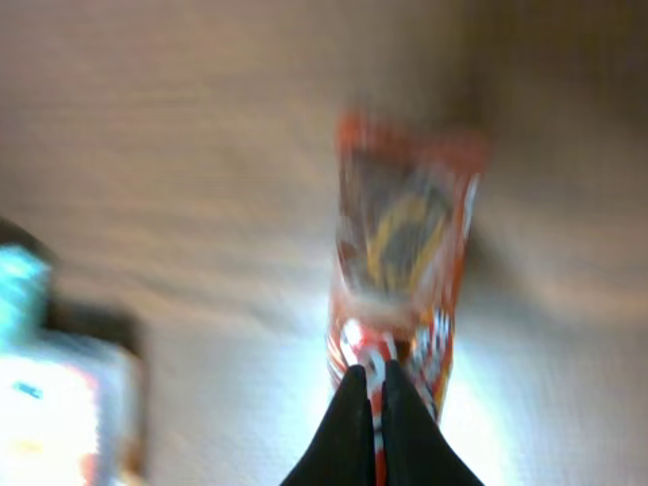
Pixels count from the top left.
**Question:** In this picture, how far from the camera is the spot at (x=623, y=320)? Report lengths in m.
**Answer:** 0.143 m

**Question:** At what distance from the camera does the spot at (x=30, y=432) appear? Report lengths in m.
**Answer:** 0.184 m

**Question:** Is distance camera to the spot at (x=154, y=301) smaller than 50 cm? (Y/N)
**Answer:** Y

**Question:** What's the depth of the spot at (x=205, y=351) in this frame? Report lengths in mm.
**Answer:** 194 mm

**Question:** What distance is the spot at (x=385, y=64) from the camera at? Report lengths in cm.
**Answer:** 15.1 cm

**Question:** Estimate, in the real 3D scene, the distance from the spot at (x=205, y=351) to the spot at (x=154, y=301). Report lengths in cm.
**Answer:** 3.1 cm

